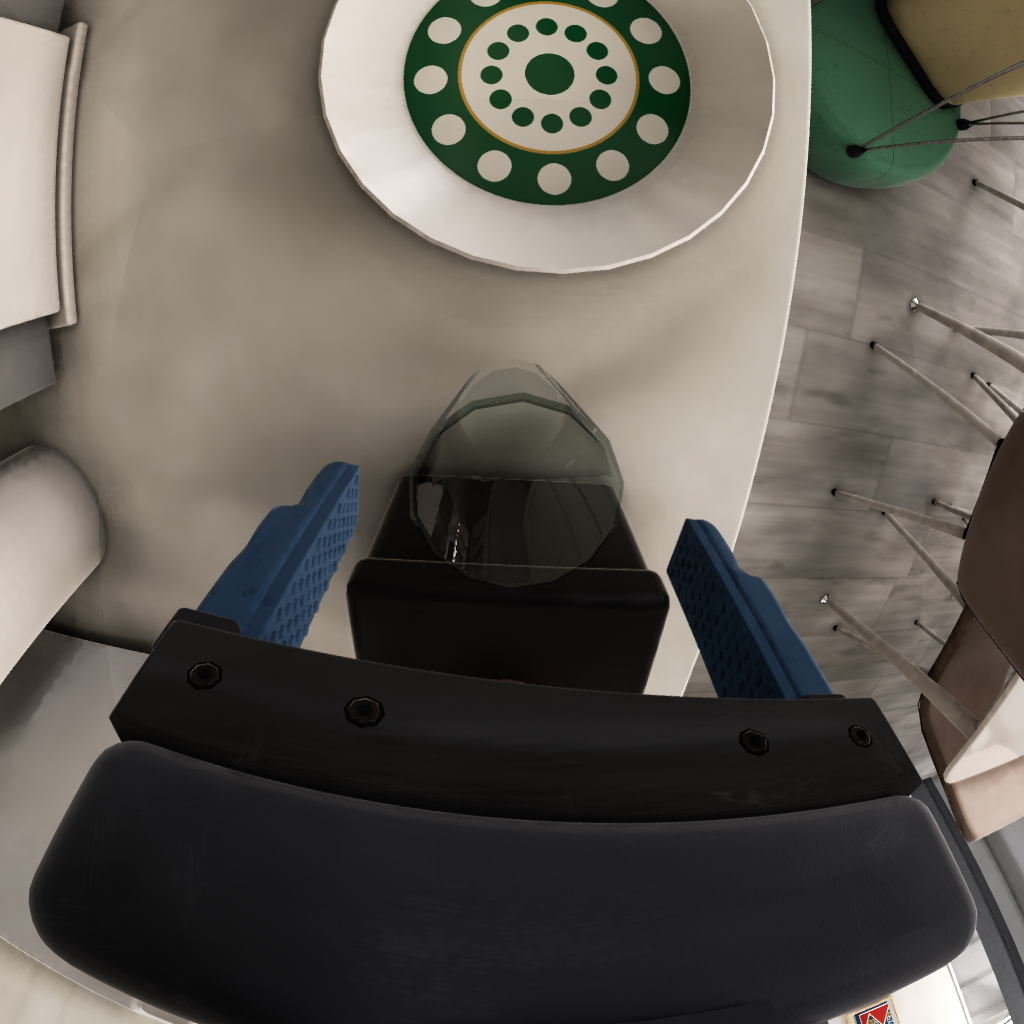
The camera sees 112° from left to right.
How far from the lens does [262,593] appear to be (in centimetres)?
8.8

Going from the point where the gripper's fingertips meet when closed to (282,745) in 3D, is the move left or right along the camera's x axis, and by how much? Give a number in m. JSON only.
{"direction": "left", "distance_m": 0.028}

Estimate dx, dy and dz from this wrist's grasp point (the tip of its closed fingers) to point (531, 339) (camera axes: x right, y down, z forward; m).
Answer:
(0.007, -0.088, 0.098)

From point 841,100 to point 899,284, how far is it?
55.4cm

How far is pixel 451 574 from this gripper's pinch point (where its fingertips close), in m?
0.053

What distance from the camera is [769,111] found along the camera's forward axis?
0.541 feet

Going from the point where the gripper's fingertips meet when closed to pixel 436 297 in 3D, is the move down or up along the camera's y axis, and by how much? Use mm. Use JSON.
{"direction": "up", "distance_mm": 107}

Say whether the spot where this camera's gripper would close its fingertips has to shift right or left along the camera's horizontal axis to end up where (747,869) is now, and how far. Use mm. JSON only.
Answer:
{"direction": "right", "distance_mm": 22}

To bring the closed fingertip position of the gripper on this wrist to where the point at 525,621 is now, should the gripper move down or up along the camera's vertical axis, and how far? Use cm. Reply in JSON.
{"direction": "down", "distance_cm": 3.8}

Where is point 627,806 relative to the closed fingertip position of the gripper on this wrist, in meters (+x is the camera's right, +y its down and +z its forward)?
(0.010, 0.030, -0.102)

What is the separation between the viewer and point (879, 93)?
0.631m

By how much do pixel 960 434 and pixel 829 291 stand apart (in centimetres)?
70.7

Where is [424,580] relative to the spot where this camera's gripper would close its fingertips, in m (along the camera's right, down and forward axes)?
(-0.035, 0.022, 0.037)

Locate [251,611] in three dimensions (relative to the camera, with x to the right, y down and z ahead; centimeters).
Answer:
(-4.5, 1.7, 8.3)

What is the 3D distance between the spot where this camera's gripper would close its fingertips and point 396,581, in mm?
62

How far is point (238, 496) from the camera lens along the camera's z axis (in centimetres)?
28.9

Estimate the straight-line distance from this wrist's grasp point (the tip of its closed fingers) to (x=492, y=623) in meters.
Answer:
0.055

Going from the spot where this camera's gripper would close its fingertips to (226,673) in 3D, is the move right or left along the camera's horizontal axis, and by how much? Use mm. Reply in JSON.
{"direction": "left", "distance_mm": 38}

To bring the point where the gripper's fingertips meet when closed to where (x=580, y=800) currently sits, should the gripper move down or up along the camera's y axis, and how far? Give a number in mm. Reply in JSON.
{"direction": "down", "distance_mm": 29}

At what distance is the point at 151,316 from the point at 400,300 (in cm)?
15.0
